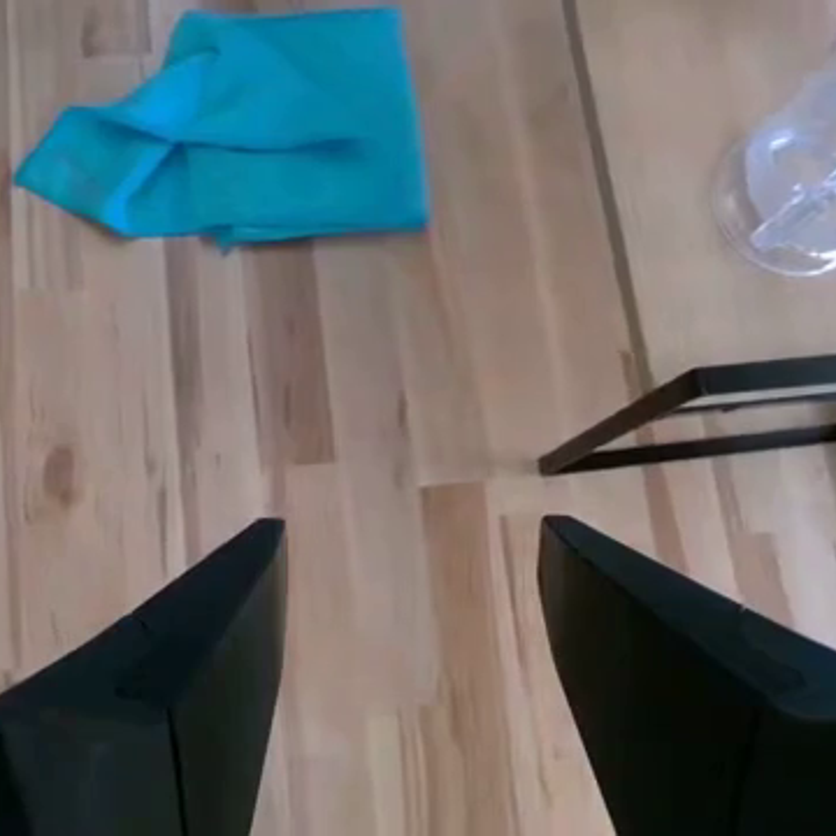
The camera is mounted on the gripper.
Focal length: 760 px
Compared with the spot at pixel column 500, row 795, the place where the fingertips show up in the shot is higher.
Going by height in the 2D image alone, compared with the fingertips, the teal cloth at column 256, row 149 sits higher.
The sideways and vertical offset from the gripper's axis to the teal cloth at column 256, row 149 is 6.8 centimetres left and 4.8 centimetres up.
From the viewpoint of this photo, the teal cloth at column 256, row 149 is 44.5 centimetres away.
